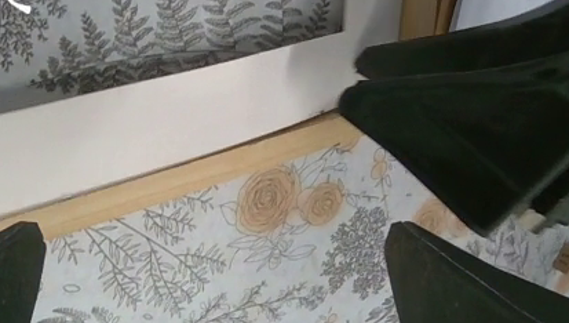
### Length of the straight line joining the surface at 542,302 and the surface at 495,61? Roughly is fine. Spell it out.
Twenty centimetres.

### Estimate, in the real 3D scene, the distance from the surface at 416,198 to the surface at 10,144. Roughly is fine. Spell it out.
Twenty-six centimetres.

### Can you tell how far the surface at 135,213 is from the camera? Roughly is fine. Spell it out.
Twenty-six centimetres.

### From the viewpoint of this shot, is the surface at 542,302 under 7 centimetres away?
No.

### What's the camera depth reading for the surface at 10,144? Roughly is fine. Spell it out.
Twenty-one centimetres.

